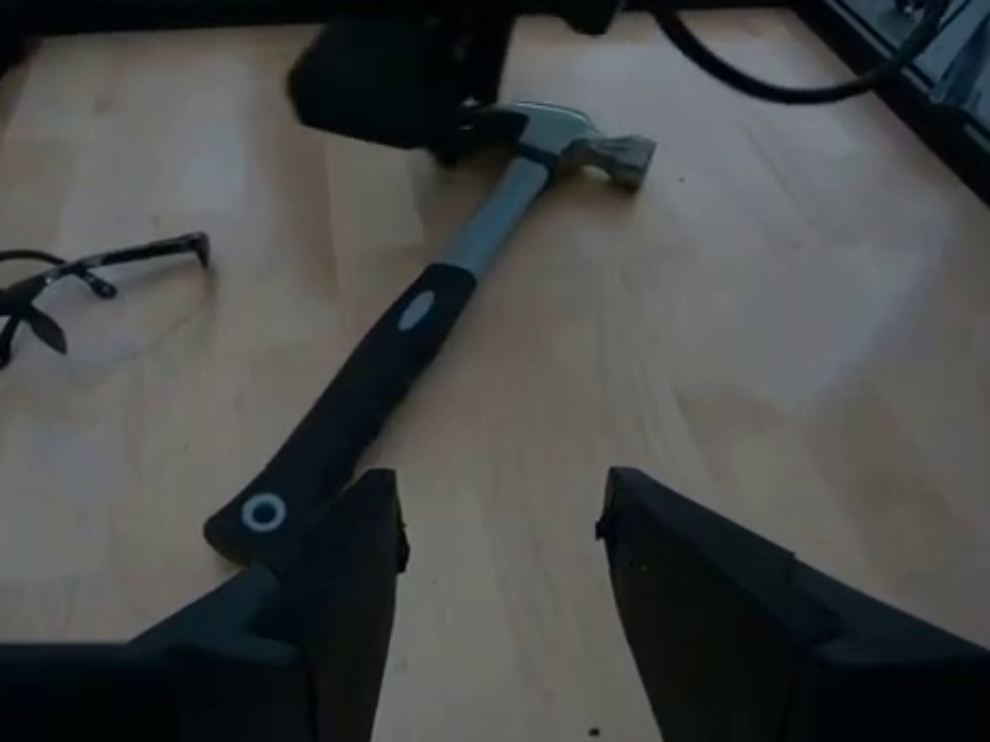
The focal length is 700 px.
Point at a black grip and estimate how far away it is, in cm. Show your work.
Location: (305, 475)
Edge pixels: (322, 393), (374, 437)
Size in the image = √((374 − 322)² + (437 − 393)²) = 68 px
Physical size ≈ 2.5 cm
Distance = focal length × physical size / size in the image = 700 × 2.5 / 68 = 25.7 cm
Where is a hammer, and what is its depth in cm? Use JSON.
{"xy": [559, 145], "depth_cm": 35.1}
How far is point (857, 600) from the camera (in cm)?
6.5
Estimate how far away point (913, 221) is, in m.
0.359
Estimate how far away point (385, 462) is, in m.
0.259
